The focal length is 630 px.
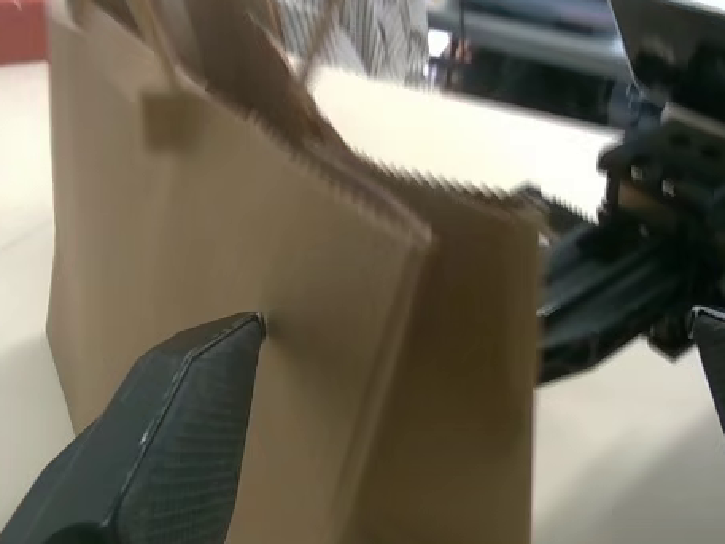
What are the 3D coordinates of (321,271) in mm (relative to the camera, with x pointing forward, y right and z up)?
(97, -6, 0)

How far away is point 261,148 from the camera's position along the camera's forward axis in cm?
10.9

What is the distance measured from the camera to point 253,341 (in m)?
0.095

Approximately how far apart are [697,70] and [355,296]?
0.108 meters

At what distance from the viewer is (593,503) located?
0.758 ft

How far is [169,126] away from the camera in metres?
0.133

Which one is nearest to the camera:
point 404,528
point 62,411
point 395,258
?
point 395,258

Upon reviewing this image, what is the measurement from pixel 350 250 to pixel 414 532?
0.205 ft

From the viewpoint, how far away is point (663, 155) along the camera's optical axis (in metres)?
0.159

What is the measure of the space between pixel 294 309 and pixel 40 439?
186 mm

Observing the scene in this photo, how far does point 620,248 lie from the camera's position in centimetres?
16.6

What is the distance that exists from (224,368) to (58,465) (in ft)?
0.081

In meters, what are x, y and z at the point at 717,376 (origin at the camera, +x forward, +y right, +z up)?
(0.092, 0.054, -0.016)

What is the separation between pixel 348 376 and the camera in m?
0.094

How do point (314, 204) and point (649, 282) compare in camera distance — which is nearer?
point (314, 204)

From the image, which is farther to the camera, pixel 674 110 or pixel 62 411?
pixel 62 411

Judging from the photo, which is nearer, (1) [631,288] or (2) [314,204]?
(2) [314,204]

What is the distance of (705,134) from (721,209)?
25 mm

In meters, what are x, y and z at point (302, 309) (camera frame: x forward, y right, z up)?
(0.100, -0.009, -0.006)

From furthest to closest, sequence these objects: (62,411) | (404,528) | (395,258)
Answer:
(62,411)
(404,528)
(395,258)

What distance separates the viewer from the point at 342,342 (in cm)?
9.4

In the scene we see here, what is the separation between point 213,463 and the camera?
7.7 cm
